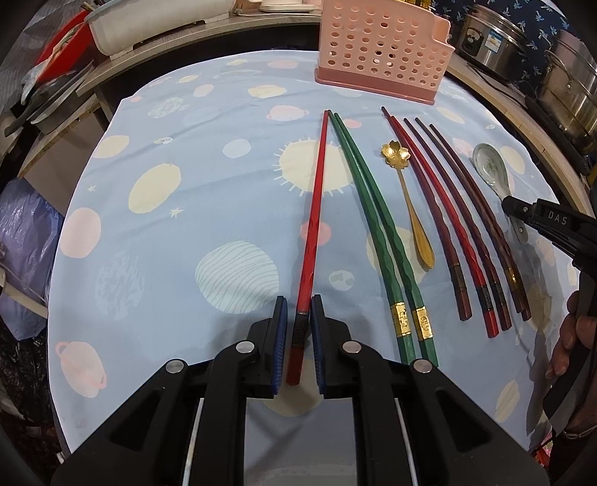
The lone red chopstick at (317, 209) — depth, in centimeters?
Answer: 15.5
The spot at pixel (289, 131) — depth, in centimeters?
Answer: 19.8
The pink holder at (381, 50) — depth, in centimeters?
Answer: 20.3
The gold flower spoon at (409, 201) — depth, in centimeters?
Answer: 16.5
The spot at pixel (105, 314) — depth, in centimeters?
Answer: 11.3
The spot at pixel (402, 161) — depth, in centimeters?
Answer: 18.0
